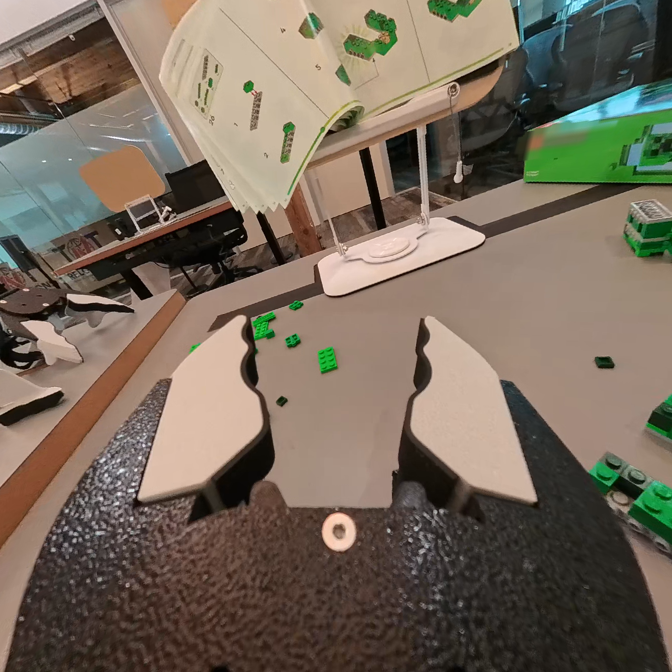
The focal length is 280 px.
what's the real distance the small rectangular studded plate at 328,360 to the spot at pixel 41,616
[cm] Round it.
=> roughly 23 cm
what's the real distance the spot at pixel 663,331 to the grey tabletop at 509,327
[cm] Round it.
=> roughly 9 cm
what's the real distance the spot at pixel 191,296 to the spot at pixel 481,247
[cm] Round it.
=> roughly 303 cm
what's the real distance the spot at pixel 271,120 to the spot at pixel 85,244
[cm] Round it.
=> roughly 475 cm
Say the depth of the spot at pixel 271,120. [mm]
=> Roughly 285 mm.
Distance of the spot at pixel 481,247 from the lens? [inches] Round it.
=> The spot at pixel 481,247 sits about 14 in away.
